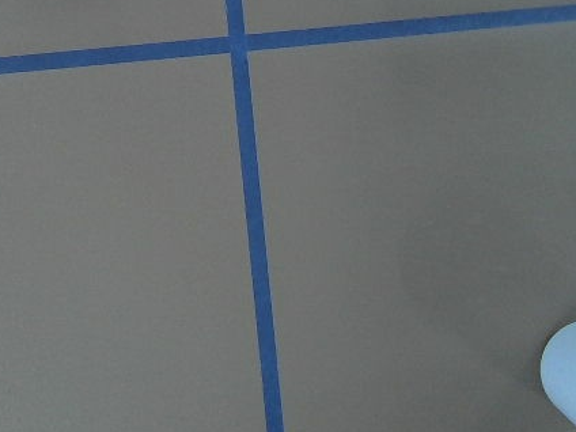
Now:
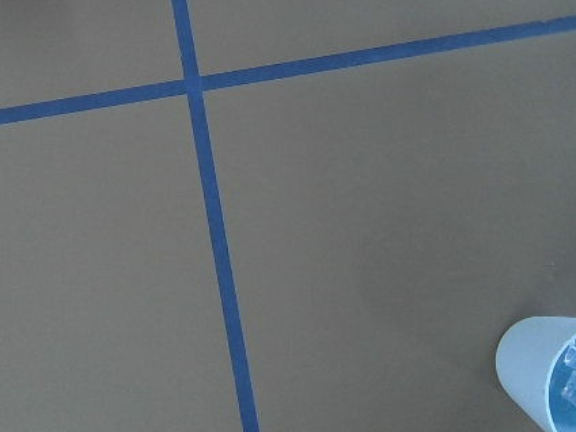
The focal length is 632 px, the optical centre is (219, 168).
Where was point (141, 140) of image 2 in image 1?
[177, 100]
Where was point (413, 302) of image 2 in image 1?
[458, 296]
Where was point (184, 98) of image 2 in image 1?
[226, 57]
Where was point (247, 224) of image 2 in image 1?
[286, 200]
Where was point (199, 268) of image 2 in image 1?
[230, 244]
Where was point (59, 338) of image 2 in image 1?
[73, 309]
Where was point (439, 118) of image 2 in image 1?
[502, 100]
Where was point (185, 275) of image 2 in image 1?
[215, 250]
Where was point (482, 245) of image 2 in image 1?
[537, 240]
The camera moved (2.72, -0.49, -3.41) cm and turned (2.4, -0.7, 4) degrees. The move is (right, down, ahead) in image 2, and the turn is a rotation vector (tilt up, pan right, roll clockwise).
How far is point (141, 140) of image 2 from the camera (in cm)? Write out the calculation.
In image 1: (177, 100)
Lens distortion: small
Corrected for the turn = (177, 100) rotated by (-2.4, 0.7, -4) degrees = (181, 130)
Parallax in x = 181 − 141 = 40 px
Pixels from centre = 181 − 219 = -38 px
Depth = (focal length × move right − pixels from centre × move ahead) / parallax = (632 × 2.72 − (-38) × (-3.41)) / 40 = (1719.04 − 129.58) / 40 = 1589.46 / 40 = 39.7 cm
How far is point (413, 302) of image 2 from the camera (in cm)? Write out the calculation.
In image 1: (458, 296)
Lens distortion: small
Corrected for the turn = (458, 296) rotated by (-2.4, 0.7, -4) degrees = (478, 307)
Parallax in x = 478 − 413 = 65 px
Pixels from centre = 478 − 219 = 259 px
Depth = (focal length × move right − pixels from centre × move ahead) / parallax = (632 × 2.72 − 259 × (-3.41)) / 65 = (1719.04 − (-883.19)) / 65 = 2602.23 / 65 = 40.0 cm
